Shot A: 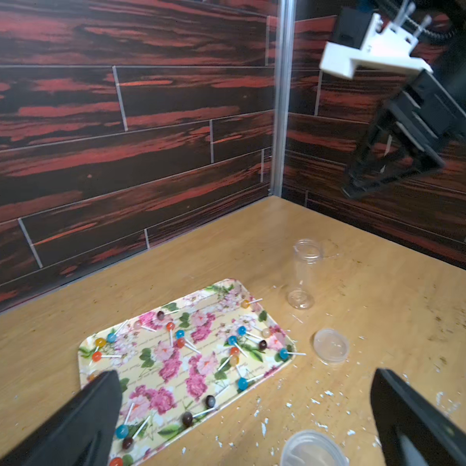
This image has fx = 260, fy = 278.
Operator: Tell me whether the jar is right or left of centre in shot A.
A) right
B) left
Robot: A
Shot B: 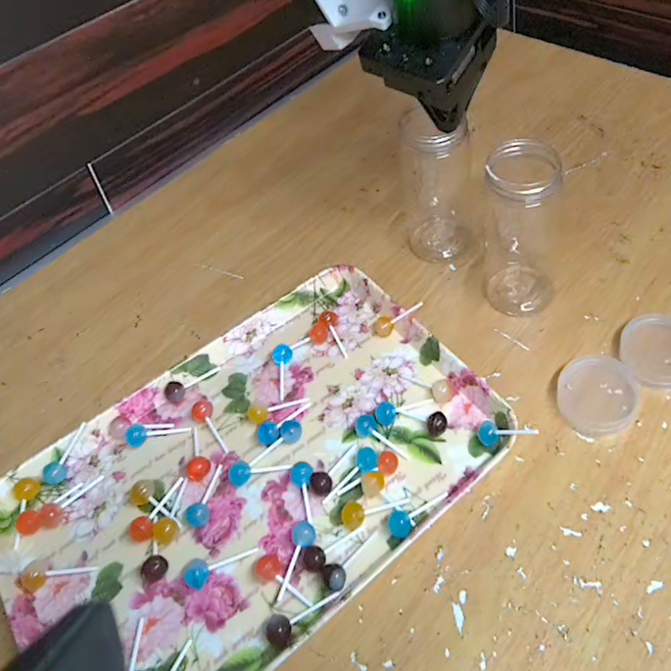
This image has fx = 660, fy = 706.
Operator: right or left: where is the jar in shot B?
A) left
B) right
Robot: B
